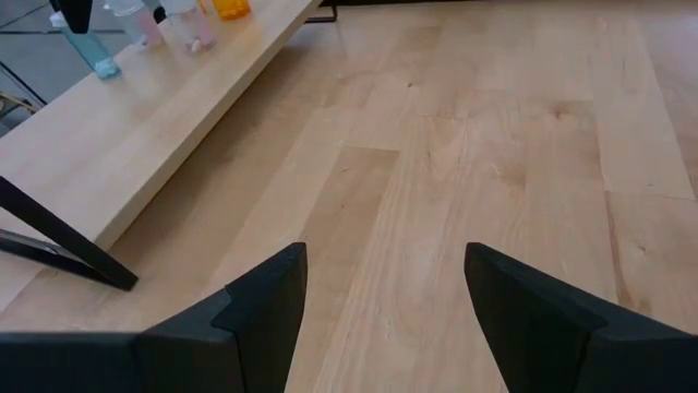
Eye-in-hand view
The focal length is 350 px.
The camera is separated from the bottle seen at <85, 43> by 32 cm.
The camera is separated from the white cap seen at <57, 18> by 30 cm.
In the wrist camera frame, the gripper points at the white cap seen at <57, 18> by going up.
